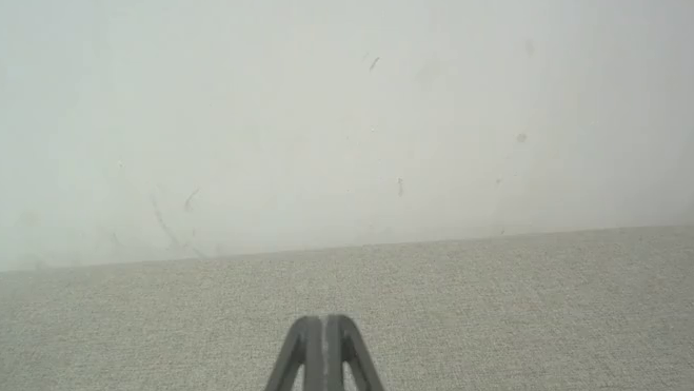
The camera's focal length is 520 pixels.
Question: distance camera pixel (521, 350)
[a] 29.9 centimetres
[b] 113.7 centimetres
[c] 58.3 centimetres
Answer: [a] 29.9 centimetres

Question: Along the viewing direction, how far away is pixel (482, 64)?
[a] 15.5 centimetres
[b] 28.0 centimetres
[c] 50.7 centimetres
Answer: [c] 50.7 centimetres

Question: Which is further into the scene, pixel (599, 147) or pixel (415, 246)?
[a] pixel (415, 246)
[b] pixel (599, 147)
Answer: [b] pixel (599, 147)

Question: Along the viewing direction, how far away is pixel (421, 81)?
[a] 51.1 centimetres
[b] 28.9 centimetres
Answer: [a] 51.1 centimetres

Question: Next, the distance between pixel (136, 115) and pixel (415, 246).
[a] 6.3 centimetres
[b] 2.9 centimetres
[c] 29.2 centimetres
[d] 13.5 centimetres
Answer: [c] 29.2 centimetres

